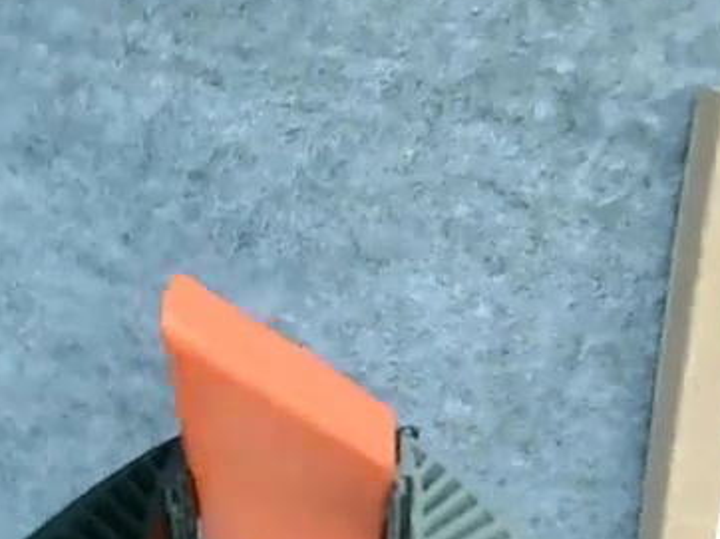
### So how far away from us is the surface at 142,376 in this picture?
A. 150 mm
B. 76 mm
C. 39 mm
A. 150 mm

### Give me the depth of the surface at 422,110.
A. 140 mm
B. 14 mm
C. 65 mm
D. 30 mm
A. 140 mm

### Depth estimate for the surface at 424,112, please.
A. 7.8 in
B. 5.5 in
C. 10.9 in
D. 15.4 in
B. 5.5 in

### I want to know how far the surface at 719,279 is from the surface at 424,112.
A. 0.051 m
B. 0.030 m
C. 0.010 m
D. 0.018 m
A. 0.051 m

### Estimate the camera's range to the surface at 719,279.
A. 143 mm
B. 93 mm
A. 143 mm

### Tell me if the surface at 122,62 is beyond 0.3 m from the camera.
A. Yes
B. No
B. No

